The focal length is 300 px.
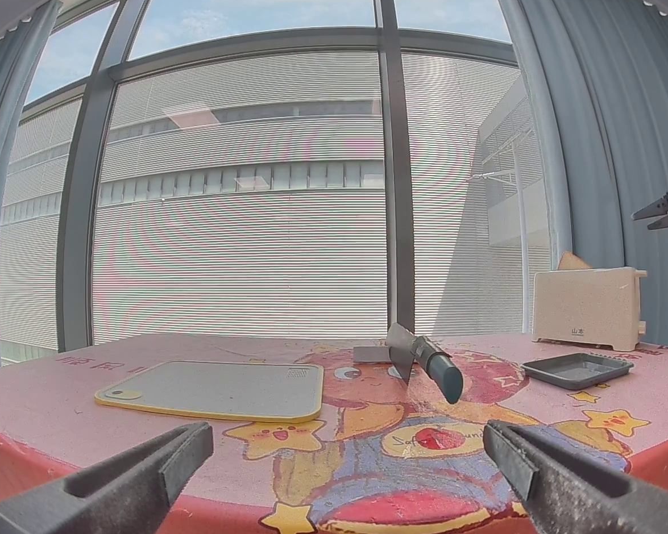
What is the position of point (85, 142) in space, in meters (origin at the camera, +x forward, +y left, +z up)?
(0.902, 0.961, 0.496)

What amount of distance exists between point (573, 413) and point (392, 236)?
0.711 metres

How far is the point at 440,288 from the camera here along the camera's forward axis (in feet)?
3.047

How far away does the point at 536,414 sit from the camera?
18.3 centimetres

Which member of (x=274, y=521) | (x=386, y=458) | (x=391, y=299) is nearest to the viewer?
(x=274, y=521)

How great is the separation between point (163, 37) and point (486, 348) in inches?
65.01

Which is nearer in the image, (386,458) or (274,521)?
(274,521)

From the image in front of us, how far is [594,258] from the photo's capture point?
629 millimetres

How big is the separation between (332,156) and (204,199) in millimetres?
457

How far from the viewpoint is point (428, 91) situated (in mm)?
940

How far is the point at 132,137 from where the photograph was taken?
3.268ft

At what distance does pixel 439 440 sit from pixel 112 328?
47.82 inches

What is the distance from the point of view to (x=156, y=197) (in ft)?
3.203

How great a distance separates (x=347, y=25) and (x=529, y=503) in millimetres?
1355

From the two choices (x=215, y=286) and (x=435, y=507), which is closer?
(x=435, y=507)

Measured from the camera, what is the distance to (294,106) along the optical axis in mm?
972

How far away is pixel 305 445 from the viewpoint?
0.167 m

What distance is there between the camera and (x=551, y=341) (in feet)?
1.425

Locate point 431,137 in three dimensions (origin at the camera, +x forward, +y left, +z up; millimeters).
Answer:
(935, -326, 439)

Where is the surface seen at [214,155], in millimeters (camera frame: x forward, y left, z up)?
(975, 421, 396)

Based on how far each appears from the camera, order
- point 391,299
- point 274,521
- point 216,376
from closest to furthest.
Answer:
point 274,521 → point 216,376 → point 391,299

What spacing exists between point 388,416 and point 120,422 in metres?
0.203

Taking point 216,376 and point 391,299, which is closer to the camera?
point 216,376
